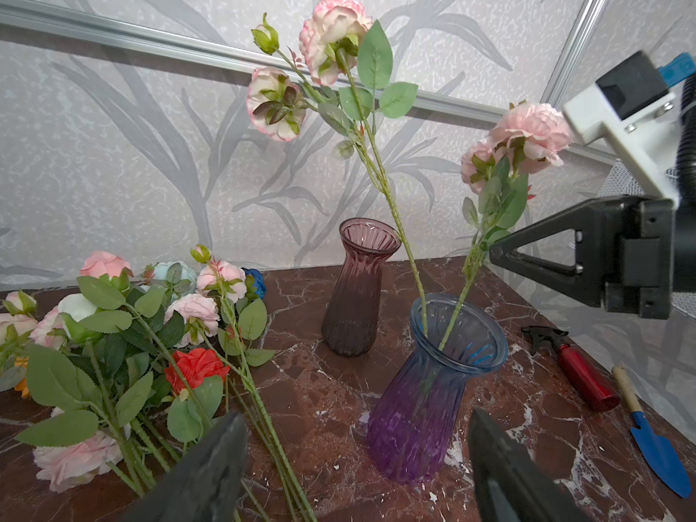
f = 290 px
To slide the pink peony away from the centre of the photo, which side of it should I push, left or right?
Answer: left
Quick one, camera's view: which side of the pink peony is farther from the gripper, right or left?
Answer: right
